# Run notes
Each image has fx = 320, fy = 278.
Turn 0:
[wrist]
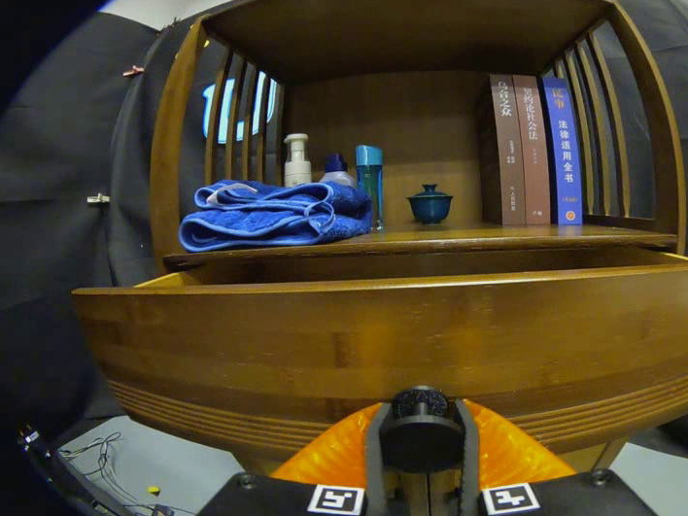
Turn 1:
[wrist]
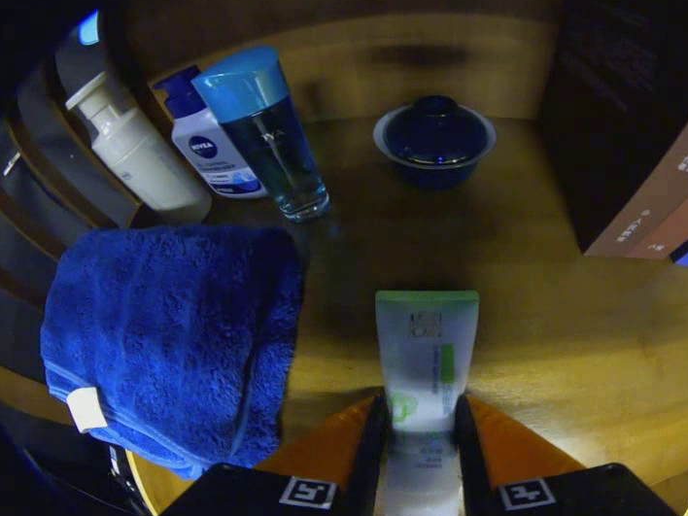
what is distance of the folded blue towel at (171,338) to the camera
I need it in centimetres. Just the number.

13.0

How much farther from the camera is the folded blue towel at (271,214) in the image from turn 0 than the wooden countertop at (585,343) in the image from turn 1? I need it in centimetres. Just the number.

15.2

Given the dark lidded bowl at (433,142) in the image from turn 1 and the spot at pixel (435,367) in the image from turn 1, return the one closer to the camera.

spot at pixel (435,367) in the image from turn 1

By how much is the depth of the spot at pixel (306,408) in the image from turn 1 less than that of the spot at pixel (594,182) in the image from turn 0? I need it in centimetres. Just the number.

18.9

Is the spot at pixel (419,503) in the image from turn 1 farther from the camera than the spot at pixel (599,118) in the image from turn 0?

No.

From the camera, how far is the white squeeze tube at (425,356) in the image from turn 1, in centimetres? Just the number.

14.8

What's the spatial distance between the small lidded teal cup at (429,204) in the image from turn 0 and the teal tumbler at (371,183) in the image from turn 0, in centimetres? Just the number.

9.3

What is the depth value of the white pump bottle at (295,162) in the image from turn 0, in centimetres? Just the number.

48.0

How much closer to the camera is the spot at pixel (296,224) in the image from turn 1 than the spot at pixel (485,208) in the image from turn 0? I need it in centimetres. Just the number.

27.0

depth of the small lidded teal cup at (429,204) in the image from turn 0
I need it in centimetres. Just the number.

45.6

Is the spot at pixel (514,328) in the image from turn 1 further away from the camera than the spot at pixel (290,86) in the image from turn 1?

No.

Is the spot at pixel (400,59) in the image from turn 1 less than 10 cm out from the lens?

No.

